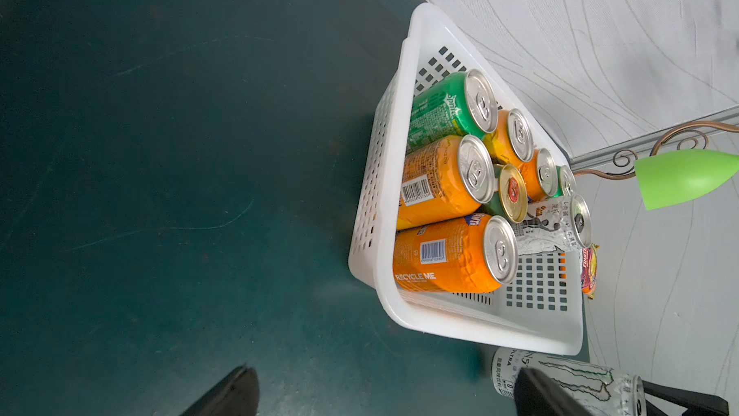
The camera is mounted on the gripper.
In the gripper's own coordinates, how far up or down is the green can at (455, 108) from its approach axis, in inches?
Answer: Up: 2.7 in.
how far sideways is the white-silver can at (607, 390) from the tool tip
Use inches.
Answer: Right: 8.5 in.
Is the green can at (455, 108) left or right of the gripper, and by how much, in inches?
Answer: Right: 2.3 in.
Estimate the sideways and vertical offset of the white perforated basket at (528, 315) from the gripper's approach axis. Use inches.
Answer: Right: 7.9 in, down: 7.5 in.
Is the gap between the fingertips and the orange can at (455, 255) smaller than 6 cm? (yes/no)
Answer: No.
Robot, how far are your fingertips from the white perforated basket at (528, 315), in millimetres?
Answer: Around 361 mm.
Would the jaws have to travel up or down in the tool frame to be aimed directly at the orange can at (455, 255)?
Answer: Down.
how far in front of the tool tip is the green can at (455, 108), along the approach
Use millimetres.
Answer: Around 188 mm.
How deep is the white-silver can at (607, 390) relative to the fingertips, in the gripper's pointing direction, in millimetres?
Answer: Around 110 mm.
